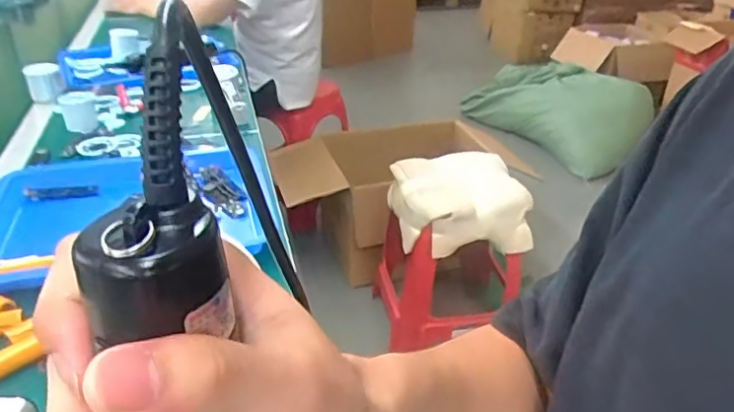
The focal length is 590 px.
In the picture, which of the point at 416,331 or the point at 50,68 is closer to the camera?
the point at 50,68

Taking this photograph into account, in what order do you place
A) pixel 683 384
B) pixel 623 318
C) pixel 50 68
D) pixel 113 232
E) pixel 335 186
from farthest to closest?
pixel 335 186 → pixel 50 68 → pixel 623 318 → pixel 683 384 → pixel 113 232

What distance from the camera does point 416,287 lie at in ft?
4.710

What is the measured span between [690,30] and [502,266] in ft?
5.133

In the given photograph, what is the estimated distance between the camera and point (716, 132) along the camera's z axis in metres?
0.271

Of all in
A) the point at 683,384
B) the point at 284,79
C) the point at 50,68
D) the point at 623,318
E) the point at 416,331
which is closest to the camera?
the point at 683,384

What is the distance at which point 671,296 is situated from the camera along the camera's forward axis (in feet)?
0.858

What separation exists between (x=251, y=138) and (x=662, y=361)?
2.739 ft

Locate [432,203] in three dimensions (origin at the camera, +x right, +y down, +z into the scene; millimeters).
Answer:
(157, -6, 1407)

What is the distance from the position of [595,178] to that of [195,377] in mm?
2588

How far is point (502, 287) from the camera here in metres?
1.636

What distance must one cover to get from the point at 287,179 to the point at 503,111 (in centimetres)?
157.6

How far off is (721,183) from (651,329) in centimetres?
7.1

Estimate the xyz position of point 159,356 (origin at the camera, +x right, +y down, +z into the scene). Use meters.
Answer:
(-0.050, 0.036, 0.141)

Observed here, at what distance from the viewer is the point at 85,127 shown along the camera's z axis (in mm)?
1010

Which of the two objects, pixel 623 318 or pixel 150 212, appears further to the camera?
pixel 623 318

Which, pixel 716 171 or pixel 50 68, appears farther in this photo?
pixel 50 68

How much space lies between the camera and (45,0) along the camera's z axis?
6.622ft

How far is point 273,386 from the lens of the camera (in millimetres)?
156

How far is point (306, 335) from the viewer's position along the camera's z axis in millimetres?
191

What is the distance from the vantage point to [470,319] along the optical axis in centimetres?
151.4

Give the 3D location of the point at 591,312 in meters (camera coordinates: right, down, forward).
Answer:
(0.119, 0.057, 0.312)

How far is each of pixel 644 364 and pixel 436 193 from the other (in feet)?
3.851
